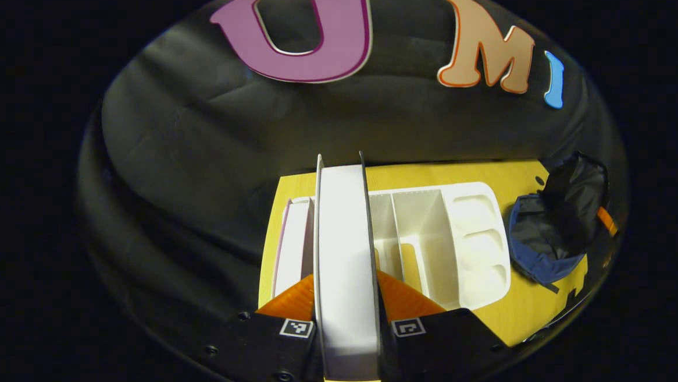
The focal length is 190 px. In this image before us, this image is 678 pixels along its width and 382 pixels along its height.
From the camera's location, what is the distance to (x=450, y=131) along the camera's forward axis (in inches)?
14.63

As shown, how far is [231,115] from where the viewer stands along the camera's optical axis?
0.990 feet

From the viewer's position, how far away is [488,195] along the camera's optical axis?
234 mm

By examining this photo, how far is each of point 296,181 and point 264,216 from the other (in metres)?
0.16

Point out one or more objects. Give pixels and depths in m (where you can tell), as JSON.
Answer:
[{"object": "white bookshelf", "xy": [443, 238], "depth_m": 0.252}, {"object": "thick book", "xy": [345, 233], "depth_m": 0.132}, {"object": "blue schoolbag", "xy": [542, 238]}]

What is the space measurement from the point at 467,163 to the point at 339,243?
0.59 m

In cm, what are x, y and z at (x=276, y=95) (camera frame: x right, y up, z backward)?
(-11.7, 19.8, -28.5)

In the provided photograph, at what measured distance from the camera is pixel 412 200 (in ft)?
0.93

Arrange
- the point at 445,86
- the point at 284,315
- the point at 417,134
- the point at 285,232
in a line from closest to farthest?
1. the point at 284,315
2. the point at 285,232
3. the point at 445,86
4. the point at 417,134

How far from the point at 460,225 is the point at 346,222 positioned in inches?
7.94

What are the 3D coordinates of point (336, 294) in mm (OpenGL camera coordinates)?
(-2, -75, -102)

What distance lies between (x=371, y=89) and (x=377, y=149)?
18.1cm

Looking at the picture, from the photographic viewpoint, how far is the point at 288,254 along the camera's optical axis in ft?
0.55

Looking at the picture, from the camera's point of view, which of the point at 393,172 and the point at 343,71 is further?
the point at 393,172

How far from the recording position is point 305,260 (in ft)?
0.55

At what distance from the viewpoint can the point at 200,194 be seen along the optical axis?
36.8 cm

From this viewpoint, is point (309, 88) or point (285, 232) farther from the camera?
point (309, 88)

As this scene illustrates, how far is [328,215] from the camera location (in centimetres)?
14.0
